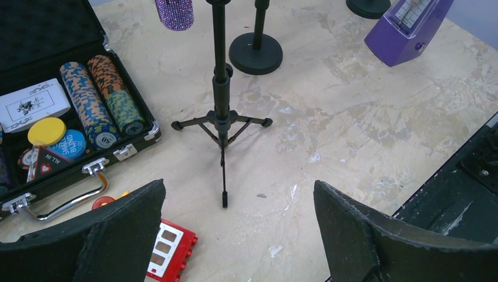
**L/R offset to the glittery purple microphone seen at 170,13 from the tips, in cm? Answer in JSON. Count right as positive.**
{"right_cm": -7.9}

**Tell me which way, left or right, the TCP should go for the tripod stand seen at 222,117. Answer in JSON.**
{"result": "left"}

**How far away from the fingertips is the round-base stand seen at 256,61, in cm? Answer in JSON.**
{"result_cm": 39.1}

